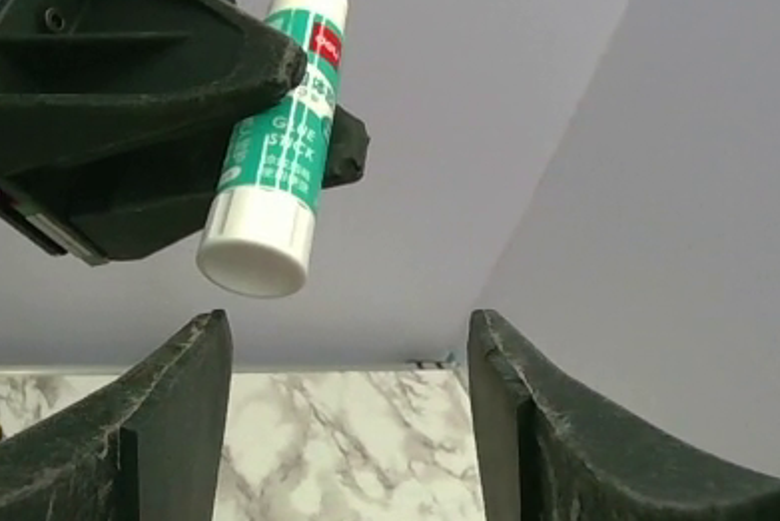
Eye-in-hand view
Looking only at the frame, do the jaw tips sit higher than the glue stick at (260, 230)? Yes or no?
No

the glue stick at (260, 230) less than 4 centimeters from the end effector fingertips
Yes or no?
Yes

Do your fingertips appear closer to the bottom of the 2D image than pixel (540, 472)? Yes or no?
No

